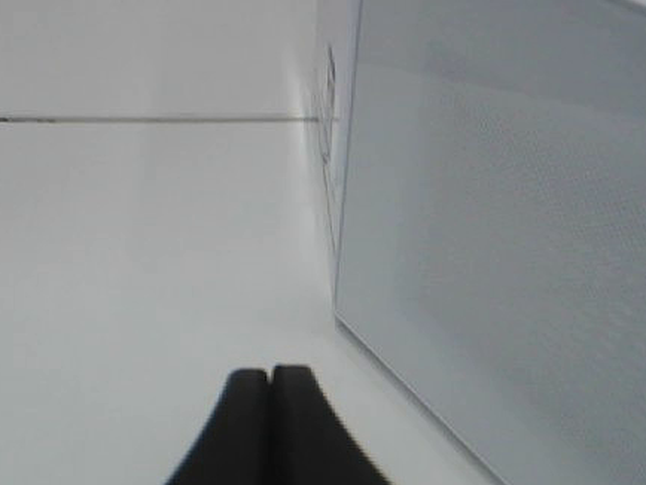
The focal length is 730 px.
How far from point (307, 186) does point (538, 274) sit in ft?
1.00

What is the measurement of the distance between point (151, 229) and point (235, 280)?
8.8cm

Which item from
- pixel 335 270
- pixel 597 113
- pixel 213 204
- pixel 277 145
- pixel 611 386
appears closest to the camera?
pixel 597 113

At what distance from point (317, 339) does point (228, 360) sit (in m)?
0.06

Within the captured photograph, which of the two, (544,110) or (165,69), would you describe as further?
(165,69)

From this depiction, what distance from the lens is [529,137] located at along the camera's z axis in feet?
0.97

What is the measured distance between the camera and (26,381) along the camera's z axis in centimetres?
43.1

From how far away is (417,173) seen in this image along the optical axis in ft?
1.18

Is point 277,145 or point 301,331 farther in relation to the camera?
point 277,145

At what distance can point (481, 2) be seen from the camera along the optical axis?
0.29 metres

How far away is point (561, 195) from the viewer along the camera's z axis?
29.4 cm

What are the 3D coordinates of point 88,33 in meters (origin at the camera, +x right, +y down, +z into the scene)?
(-0.255, -0.228, 0.787)

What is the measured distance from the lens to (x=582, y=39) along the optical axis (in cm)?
26.0

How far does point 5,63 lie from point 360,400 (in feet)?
1.78

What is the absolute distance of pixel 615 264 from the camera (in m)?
0.28

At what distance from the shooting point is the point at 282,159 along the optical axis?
629 mm

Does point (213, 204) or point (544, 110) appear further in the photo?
point (213, 204)

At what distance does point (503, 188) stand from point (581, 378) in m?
0.09

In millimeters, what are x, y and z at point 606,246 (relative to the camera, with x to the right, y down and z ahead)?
(106, 1, 285)

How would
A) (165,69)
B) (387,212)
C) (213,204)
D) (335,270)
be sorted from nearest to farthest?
(387,212) < (335,270) < (213,204) < (165,69)

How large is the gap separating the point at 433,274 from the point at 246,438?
0.950 ft

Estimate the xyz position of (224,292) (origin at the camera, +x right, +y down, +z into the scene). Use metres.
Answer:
(-0.068, 0.034, 0.498)

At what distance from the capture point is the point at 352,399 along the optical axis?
0.43 m
